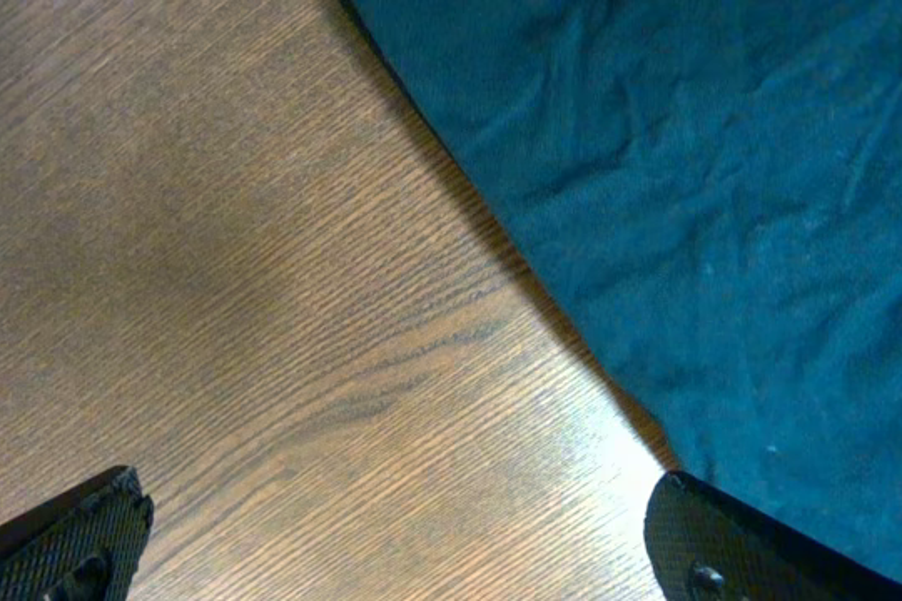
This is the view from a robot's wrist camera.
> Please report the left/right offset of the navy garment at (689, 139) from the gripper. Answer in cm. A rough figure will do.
10 centimeters right
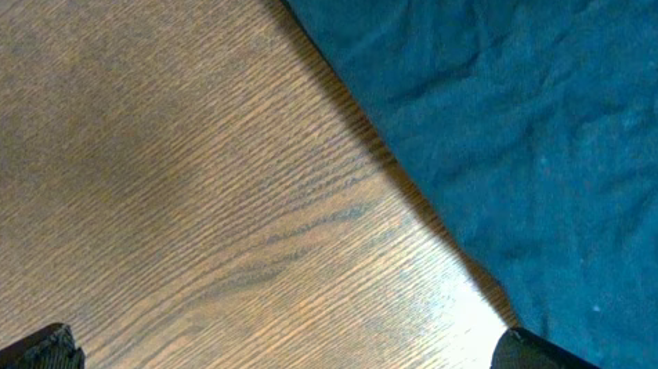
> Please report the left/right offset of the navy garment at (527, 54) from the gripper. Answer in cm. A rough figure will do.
10 centimeters right
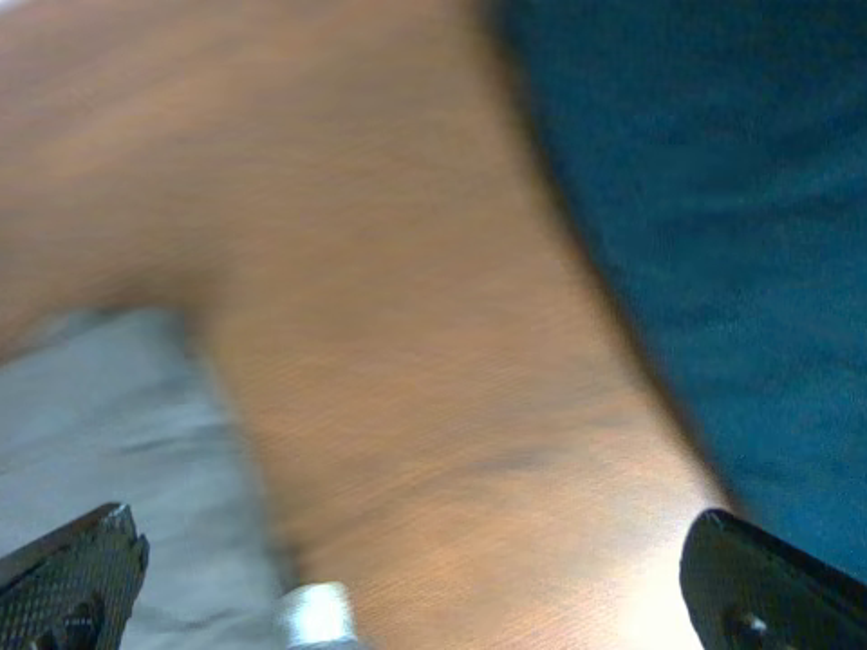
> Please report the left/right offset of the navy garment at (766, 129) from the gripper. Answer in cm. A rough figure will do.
19 centimeters right
